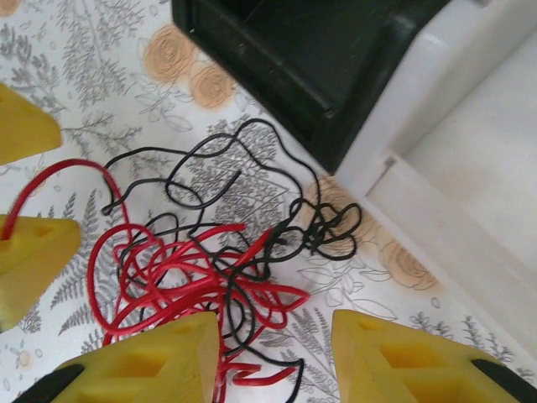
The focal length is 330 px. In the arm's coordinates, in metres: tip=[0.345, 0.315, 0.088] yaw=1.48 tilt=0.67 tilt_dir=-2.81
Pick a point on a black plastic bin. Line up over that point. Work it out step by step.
Black plastic bin: at (317, 60)
Going straight down, the gripper lands at: (318, 296)
Offset right in the image ≈ 0.006 m
Offset up in the image ≈ 0.121 m
Image right, in the arm's axes = (cos(yaw), sin(yaw)) = (cos(1.48), sin(1.48)) = (0.091, 0.996)
Image up, in the arm's axes = (-sin(yaw), cos(yaw)) = (-0.996, 0.091)
Move = offset right * image right + offset up * image up = 0.006 * (0.091, 0.996) + 0.121 * (-0.996, 0.091) = (-0.120, 0.017) m
Target = tip + move = (0.345, 0.315) + (-0.120, 0.017) = (0.225, 0.332) m
Distance to move = sqrt((-0.120)^2 + 0.017^2) = 0.121 m
Lined up before the move (within 0.02 m)? 0.121 >= 0.02, so no
